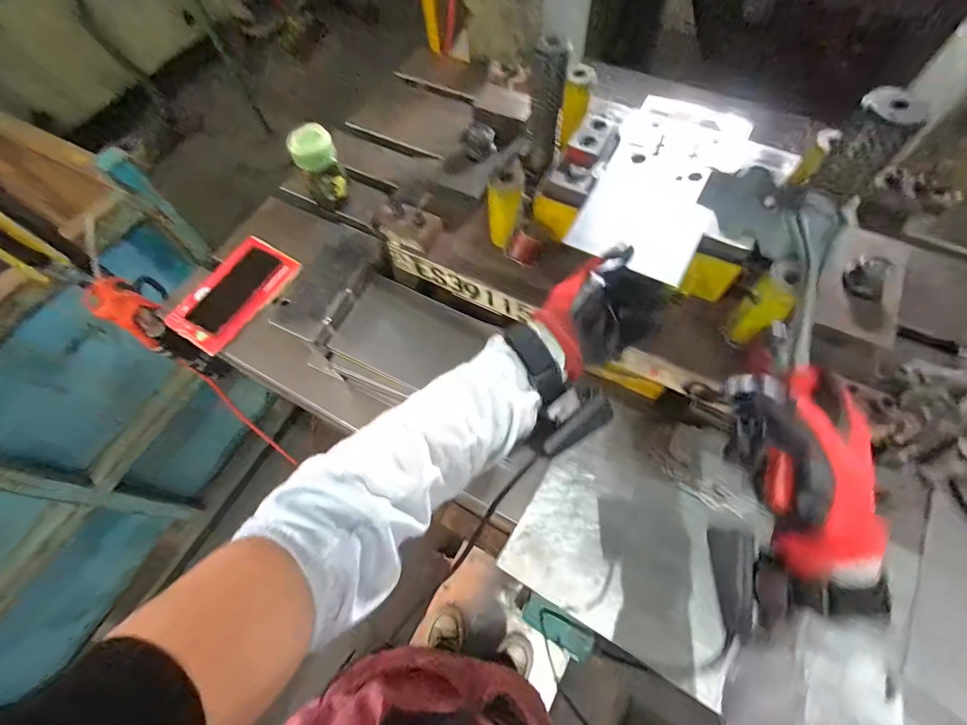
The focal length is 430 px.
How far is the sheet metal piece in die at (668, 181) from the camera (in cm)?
48.1
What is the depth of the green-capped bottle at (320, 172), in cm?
71.0
